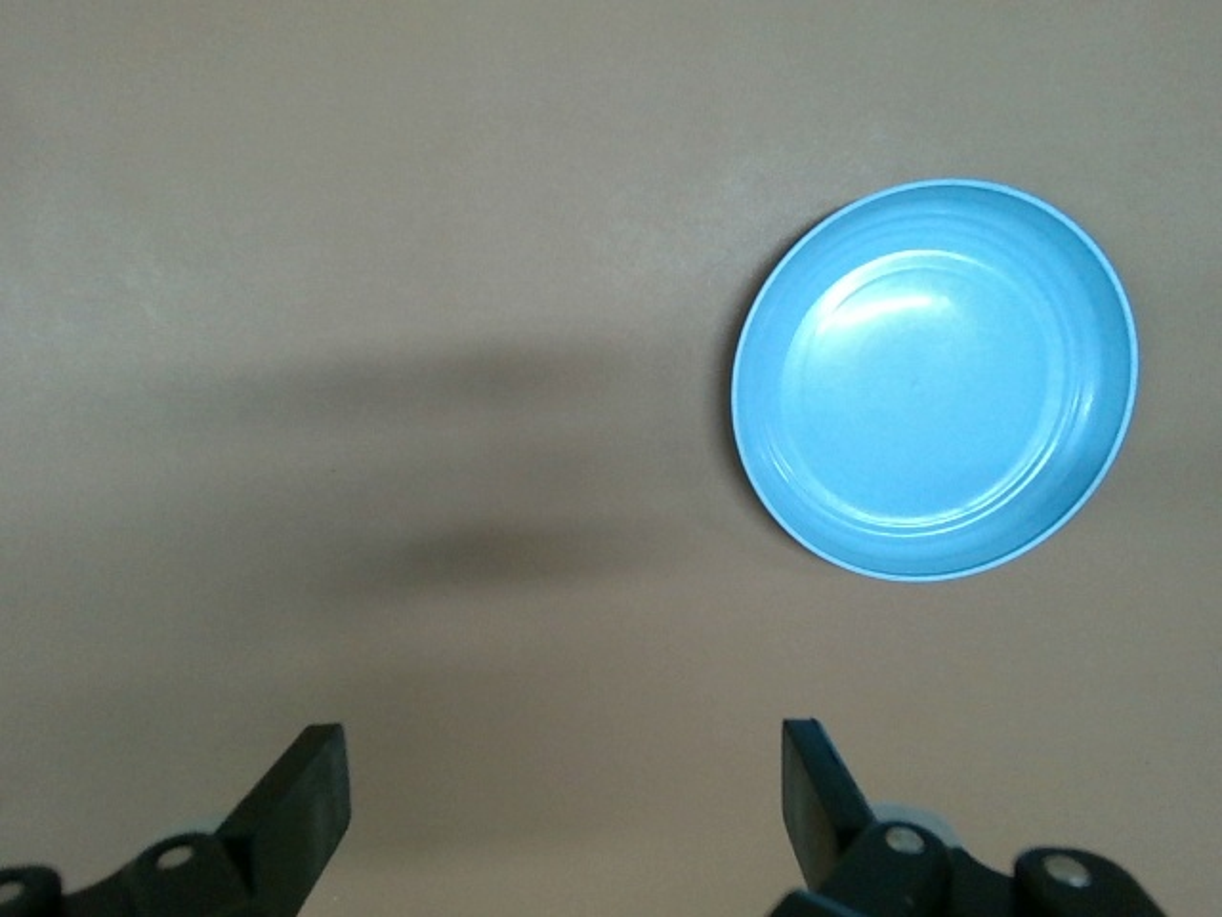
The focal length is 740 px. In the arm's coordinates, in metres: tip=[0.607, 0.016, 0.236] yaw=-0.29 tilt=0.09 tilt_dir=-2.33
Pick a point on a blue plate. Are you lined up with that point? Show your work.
Blue plate: pixel (936, 379)
Spot straight below the gripper: (609, 485)
Gap right in the picture: about 0.168 m
Gap up in the picture: about 0.055 m
Picture right, in the arm's axes = (cos(yaw), sin(yaw)) = (cos(-0.29), sin(-0.29)) = (0.958, -0.286)
Picture up, in the arm's axes = (-sin(yaw), cos(yaw)) = (0.286, 0.958)
Move = gap right * picture right + gap up * picture up = 0.168 * (0.958, -0.286) + 0.055 * (0.286, 0.958) = (0.177, 0.005) m
Target = tip + move = (0.607, 0.016) + (0.177, 0.005) = (0.784, 0.021) m
Length of the move = sqrt(0.177^2 + 0.005^2) = 0.177 m
Lined up (within 0.02 m)? 0.177 >= 0.02, so no
